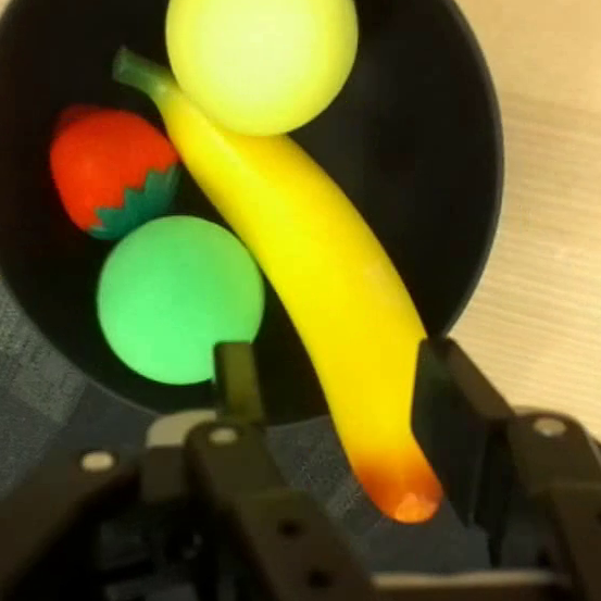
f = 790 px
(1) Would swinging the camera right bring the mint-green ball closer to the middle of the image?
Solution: no
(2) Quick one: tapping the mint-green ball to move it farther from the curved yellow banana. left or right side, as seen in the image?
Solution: right
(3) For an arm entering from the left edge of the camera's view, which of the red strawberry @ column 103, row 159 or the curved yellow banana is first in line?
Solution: the red strawberry
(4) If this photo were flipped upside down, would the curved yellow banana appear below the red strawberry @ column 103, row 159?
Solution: no
